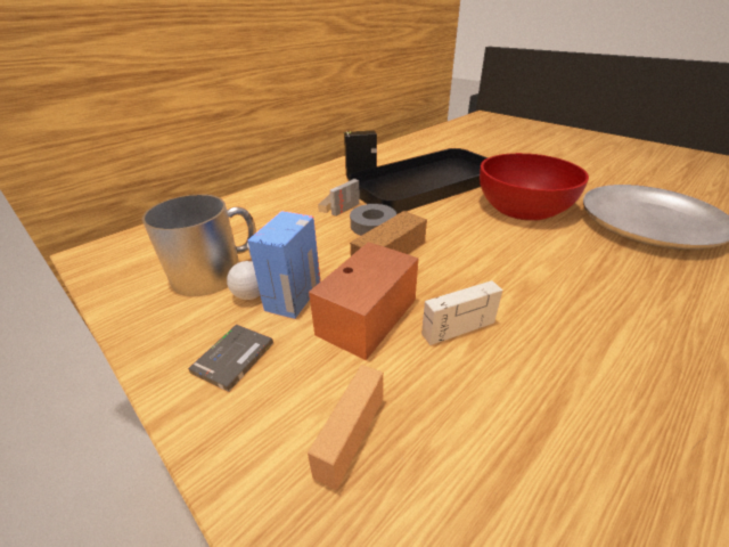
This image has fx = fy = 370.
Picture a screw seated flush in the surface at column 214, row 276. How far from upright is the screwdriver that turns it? 88°
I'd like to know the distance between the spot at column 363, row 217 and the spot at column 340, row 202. 5cm
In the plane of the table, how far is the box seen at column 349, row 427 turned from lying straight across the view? 64°
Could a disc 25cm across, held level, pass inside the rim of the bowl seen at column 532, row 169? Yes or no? no
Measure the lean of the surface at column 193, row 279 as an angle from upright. 2°
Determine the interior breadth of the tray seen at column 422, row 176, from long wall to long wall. 13cm
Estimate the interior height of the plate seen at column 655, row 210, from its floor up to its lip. 2cm
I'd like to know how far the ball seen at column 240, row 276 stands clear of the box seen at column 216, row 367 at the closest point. 4cm
